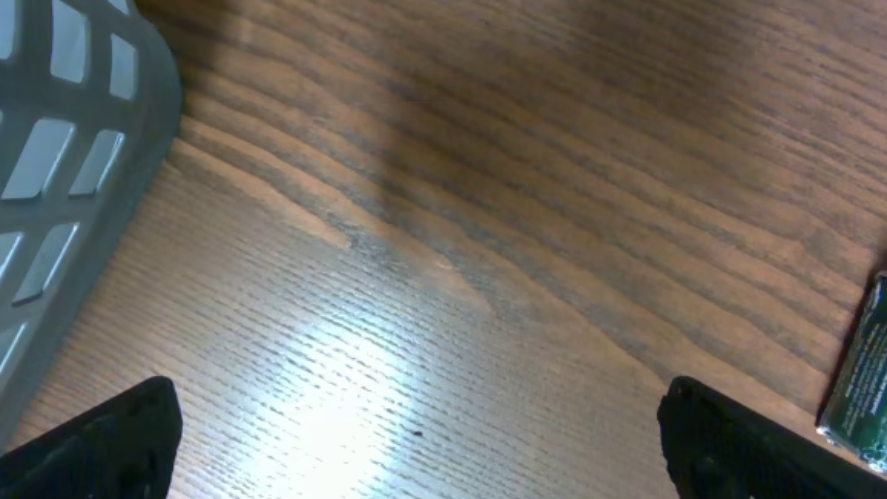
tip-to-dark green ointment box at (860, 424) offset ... Right by 155 mm; down by 63 mm; forward by 54 mm
